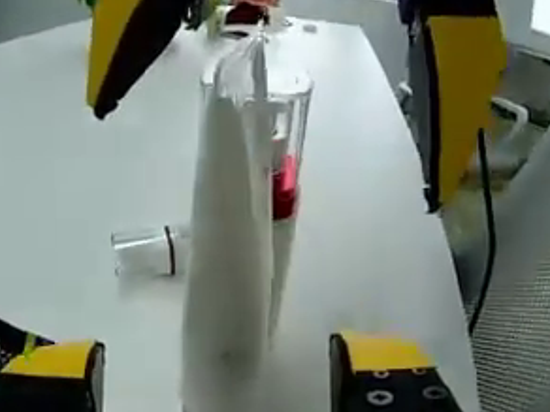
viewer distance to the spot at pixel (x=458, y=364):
23 cm
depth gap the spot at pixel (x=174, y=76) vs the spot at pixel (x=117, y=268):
45 cm
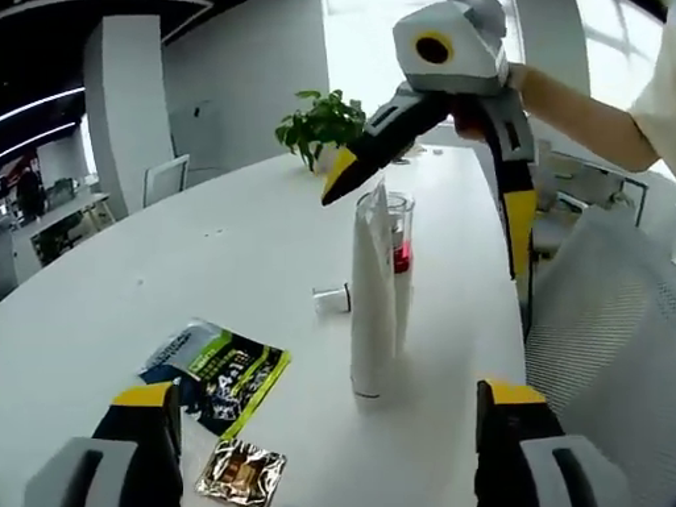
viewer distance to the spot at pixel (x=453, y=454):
17 cm
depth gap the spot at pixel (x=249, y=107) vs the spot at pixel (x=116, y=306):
219 cm
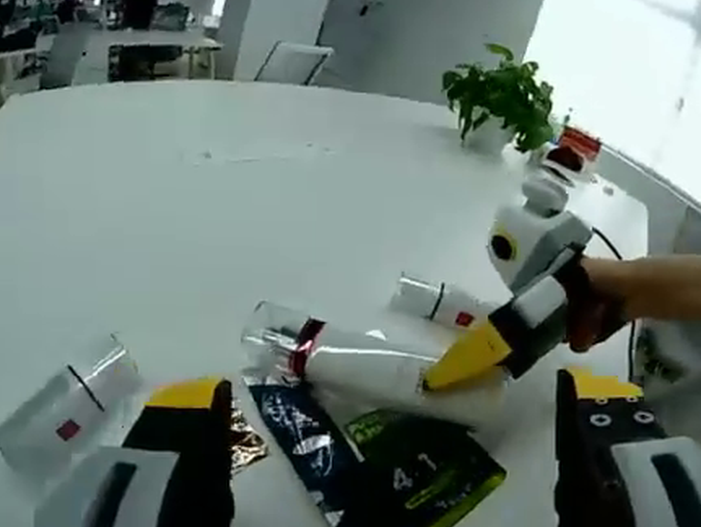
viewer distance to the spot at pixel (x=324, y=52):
125 cm
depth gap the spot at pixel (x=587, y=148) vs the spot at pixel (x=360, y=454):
109 cm
